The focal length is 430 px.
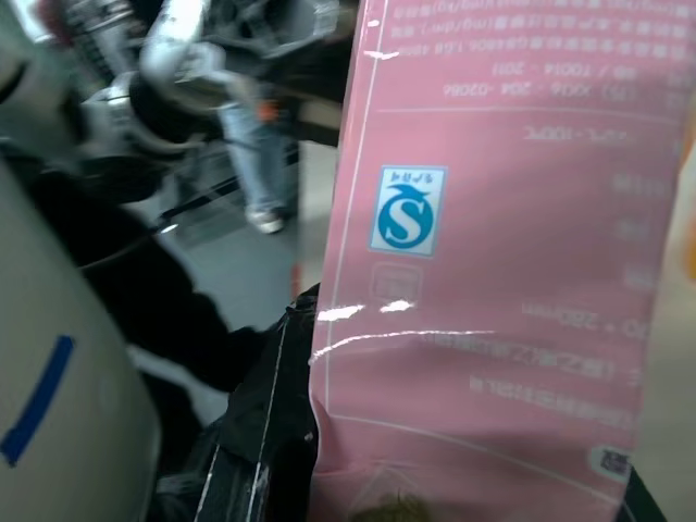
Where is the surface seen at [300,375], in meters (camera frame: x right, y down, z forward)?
(-0.006, 0.016, 0.062)

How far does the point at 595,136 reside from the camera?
0.194ft

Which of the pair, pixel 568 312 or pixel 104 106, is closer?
pixel 568 312

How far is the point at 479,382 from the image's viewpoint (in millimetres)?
55

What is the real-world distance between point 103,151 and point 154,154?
3.6 cm

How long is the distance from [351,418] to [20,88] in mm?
336

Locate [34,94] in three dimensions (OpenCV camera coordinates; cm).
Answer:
(-20.9, -11.4, 28.5)

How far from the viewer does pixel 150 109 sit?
0.303 metres

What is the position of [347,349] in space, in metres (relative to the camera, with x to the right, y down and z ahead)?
(0.000, 0.012, 0.059)

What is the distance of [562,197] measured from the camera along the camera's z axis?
0.178 feet

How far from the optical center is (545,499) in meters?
0.054

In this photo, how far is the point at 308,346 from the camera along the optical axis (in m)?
0.066

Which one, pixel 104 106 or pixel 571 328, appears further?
pixel 104 106

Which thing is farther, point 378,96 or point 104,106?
point 104,106

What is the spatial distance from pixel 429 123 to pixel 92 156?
331 mm

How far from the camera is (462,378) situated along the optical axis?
2.19 inches

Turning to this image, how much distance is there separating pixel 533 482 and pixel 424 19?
6.3cm

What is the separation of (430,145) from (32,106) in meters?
0.331

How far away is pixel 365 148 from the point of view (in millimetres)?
64

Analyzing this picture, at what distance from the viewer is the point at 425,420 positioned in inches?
2.20
